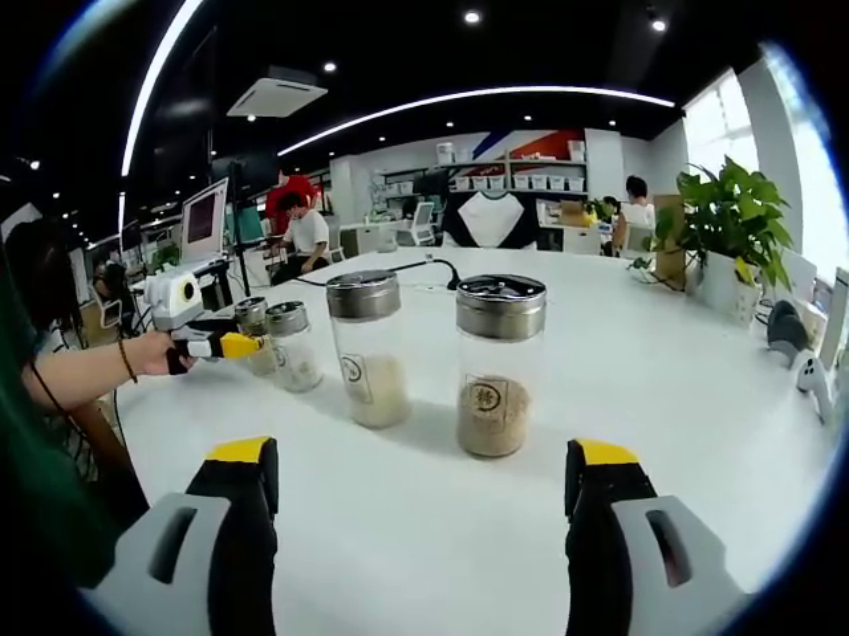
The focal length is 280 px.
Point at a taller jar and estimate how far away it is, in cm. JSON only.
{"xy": [364, 298], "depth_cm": 18.1}
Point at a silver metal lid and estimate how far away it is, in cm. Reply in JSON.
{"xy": [499, 305], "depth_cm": 13.7}
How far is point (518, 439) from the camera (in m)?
0.177
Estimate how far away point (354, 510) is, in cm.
14.4
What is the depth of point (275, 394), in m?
0.267
